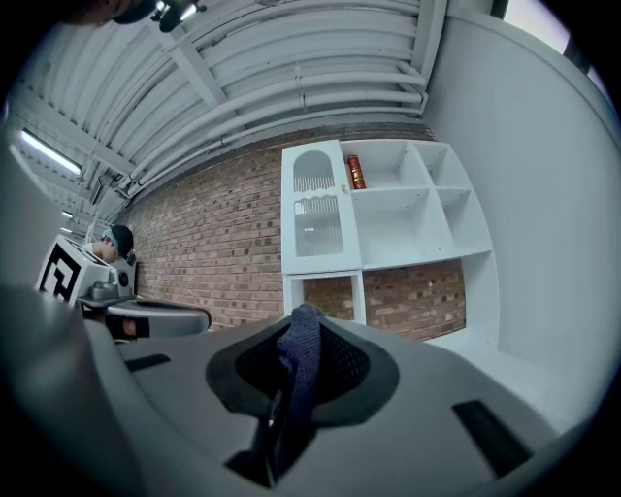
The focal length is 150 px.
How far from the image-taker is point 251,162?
3.778 ft

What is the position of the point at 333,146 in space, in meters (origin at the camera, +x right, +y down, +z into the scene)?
(0.120, -0.496, 0.645)

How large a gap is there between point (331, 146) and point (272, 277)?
0.807 m

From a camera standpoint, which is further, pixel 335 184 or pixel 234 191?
pixel 234 191

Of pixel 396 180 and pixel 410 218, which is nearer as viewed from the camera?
pixel 410 218

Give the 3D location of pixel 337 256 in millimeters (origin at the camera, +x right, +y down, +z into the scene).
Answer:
(101, 41, 524)

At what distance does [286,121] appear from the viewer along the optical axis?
3.412ft

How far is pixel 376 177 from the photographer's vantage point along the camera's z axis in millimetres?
836

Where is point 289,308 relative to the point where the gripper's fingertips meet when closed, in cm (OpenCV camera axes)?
(-6.7, 18.4, 41.8)

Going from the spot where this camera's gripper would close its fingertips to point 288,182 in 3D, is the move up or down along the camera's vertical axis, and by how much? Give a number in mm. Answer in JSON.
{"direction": "up", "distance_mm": 338}

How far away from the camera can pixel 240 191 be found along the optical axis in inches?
42.82

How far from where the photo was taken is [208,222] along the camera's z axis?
1.078 metres

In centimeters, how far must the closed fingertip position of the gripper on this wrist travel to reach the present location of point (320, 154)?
73.7

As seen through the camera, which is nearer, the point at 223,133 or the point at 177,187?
the point at 223,133

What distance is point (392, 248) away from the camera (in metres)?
0.739

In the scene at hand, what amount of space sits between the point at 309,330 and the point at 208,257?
120.5cm

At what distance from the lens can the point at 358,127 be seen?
1.063m

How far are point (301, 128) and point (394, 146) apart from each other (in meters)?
0.933

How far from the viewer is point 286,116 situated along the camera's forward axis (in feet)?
3.425

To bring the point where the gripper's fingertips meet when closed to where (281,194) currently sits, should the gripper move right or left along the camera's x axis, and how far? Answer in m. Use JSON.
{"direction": "left", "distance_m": 0.115}

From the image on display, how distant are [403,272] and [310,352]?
0.876 m

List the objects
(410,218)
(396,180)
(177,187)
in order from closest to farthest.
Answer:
(410,218)
(396,180)
(177,187)

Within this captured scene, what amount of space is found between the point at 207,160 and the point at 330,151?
150.5cm

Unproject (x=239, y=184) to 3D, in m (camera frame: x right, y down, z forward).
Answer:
(-0.588, -0.508, 1.109)

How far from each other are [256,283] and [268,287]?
85mm

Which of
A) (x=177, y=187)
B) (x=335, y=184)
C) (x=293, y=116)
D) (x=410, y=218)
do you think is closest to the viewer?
(x=335, y=184)

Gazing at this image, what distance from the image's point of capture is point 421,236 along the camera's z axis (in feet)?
2.149
